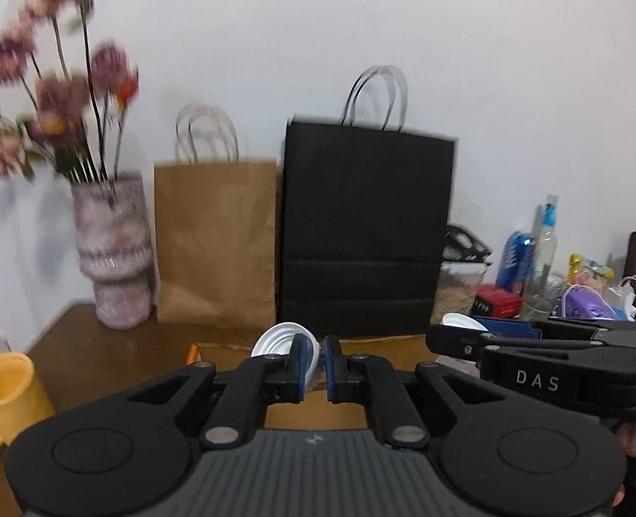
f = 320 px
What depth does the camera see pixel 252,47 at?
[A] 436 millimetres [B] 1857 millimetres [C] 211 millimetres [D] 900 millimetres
A
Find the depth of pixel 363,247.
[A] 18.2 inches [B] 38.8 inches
A
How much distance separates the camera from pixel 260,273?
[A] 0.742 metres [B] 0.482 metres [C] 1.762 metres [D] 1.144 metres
B
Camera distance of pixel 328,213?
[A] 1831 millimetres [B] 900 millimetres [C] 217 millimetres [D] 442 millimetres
D
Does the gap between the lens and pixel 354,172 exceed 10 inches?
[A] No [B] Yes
B
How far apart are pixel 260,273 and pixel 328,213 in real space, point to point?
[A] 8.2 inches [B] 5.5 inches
B
